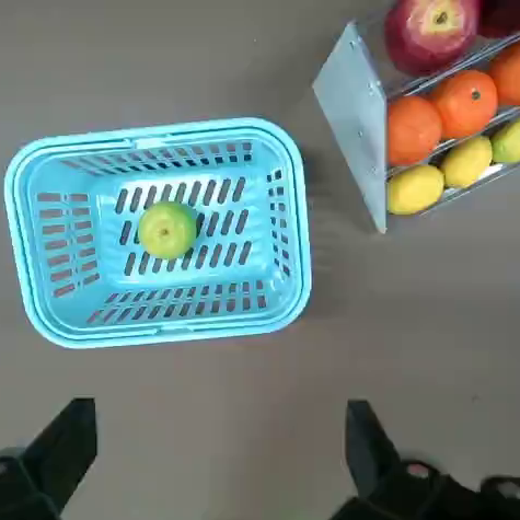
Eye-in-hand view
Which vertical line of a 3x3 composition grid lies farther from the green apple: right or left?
right
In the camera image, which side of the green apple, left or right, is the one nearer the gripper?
right
